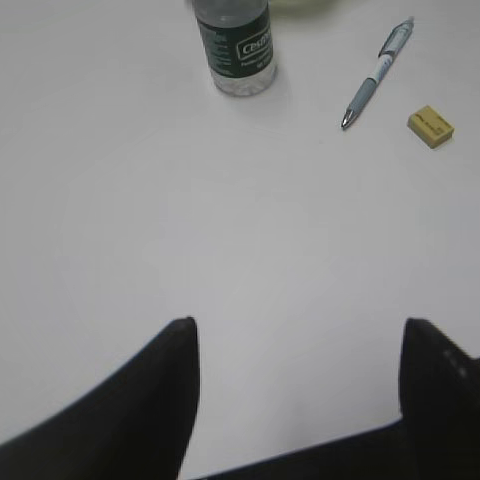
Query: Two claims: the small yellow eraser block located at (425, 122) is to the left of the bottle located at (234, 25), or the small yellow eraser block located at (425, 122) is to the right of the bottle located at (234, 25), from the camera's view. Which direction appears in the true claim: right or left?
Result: right
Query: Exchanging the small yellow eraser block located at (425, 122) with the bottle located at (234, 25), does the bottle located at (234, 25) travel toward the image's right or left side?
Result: right
